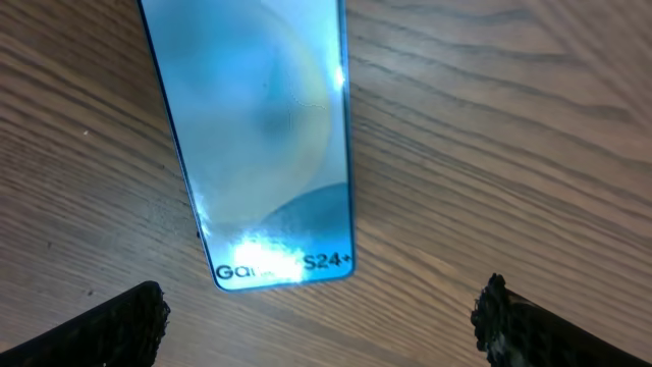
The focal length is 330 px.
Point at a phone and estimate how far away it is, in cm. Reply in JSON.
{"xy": [250, 54], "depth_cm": 12.4}
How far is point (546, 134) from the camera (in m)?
0.164
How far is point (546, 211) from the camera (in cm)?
18.3
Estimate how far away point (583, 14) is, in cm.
14.2
